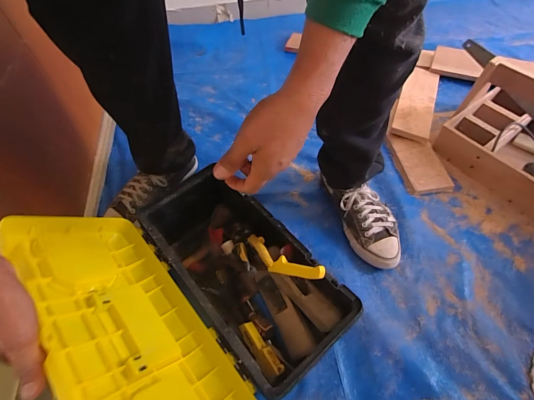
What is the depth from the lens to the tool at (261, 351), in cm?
52.2
